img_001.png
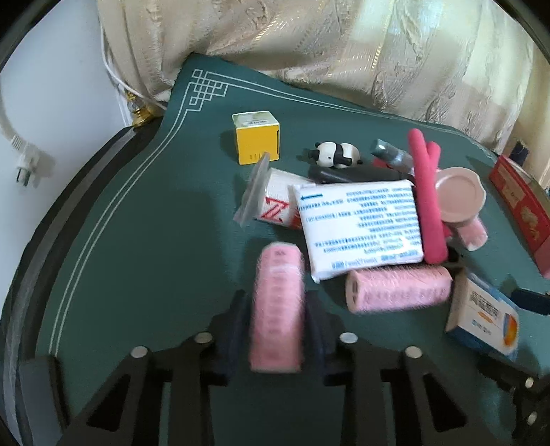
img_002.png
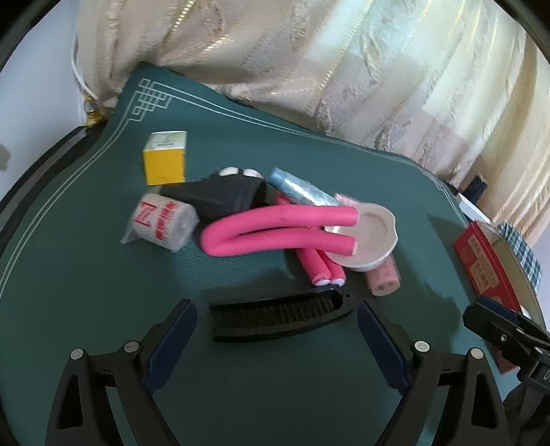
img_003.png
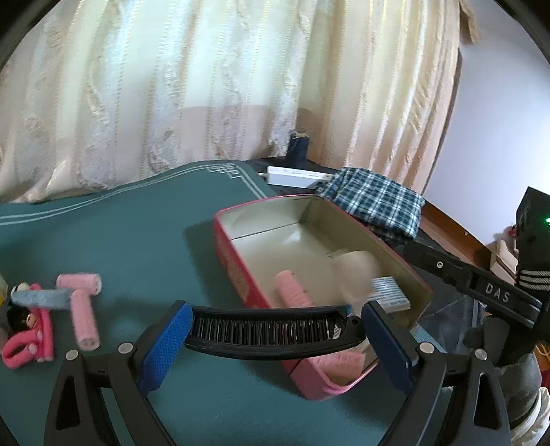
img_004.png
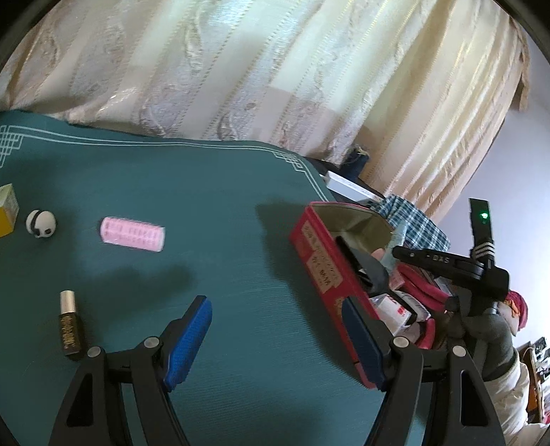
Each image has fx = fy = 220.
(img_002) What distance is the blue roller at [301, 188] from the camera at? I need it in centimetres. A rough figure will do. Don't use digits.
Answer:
nineteen centimetres
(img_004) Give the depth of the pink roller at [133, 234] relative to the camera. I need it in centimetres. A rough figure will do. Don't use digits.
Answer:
nineteen centimetres
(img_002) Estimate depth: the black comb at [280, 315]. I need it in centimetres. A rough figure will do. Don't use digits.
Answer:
thirteen centimetres
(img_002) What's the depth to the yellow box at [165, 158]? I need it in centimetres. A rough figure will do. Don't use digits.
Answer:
twenty centimetres
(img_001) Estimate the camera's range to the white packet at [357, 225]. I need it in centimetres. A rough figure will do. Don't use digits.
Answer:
twelve centimetres
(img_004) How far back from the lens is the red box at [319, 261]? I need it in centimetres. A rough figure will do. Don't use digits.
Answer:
twenty-five centimetres
